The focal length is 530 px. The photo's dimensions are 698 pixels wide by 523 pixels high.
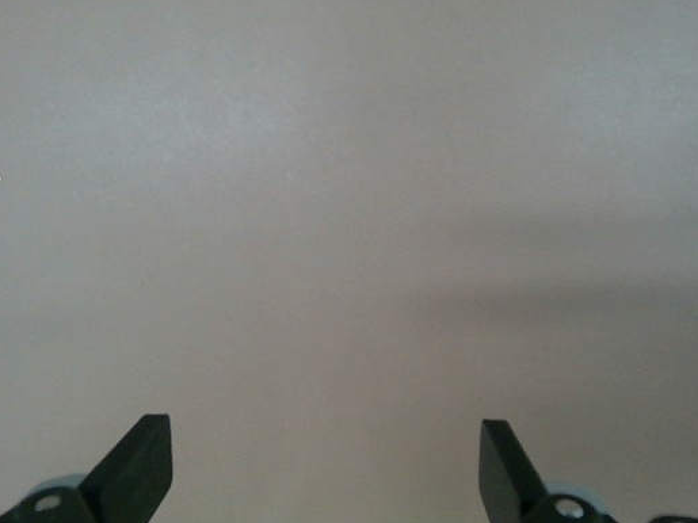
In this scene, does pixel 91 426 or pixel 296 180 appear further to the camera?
pixel 91 426

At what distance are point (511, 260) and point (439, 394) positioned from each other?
18.8 cm

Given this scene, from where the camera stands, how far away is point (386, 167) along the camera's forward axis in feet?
2.00

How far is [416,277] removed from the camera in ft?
2.06

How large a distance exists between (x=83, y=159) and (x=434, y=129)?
0.41 m

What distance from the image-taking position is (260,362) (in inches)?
25.73

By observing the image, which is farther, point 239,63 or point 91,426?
point 91,426

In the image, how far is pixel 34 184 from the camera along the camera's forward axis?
0.63m

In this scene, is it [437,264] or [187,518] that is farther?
[187,518]

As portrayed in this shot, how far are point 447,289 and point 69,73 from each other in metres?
0.51

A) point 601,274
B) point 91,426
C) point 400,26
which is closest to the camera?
point 400,26

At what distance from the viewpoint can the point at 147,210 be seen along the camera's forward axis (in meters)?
0.63

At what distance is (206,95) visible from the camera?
0.60 meters

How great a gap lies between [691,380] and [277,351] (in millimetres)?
513

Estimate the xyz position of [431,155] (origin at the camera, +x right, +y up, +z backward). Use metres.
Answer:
(0.096, 0.123, -0.605)

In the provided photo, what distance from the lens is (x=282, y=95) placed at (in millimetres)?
599

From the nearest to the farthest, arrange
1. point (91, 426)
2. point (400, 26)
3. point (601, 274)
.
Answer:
1. point (400, 26)
2. point (601, 274)
3. point (91, 426)

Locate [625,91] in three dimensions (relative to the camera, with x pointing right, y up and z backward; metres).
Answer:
(0.315, 0.194, -0.585)

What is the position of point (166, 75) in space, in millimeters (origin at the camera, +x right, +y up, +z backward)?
(-210, 214, -599)

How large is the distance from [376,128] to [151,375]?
0.41 m

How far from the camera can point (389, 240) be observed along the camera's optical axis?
0.62 m

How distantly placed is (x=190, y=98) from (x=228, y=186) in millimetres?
109

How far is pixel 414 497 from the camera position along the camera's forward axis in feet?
2.22
